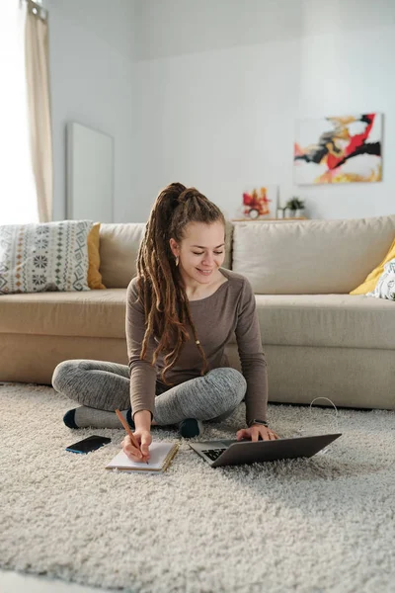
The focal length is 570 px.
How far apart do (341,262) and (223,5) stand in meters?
3.92

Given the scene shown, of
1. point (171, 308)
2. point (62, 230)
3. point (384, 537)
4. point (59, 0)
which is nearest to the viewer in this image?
point (384, 537)

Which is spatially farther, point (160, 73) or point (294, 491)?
point (160, 73)

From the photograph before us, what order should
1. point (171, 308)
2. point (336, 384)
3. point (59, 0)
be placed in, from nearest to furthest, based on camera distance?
point (171, 308) < point (336, 384) < point (59, 0)

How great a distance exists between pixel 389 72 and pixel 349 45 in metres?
0.46

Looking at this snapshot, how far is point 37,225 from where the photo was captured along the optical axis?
116 inches

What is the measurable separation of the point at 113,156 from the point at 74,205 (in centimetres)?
95

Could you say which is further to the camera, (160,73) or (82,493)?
(160,73)

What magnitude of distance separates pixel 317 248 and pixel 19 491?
6.25ft

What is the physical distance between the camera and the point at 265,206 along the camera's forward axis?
17.7ft

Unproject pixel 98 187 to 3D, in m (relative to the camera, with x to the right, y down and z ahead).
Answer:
(-0.89, -0.98, 5.07)

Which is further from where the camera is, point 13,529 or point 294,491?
point 294,491

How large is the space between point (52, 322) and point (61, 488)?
1191 mm

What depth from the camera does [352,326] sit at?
2043 millimetres

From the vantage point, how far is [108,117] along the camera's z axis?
17.4 feet

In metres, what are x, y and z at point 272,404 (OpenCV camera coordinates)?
(0.28, 0.41, 2.16)

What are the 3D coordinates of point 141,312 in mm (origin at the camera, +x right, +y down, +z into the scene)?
(-159, 46, 1609)

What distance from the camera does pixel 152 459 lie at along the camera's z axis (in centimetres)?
140

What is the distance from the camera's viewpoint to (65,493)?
1.24m

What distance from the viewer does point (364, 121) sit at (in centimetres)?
514

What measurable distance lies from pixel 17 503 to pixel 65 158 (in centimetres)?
386

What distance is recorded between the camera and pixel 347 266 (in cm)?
269

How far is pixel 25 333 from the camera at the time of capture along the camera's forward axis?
245 centimetres
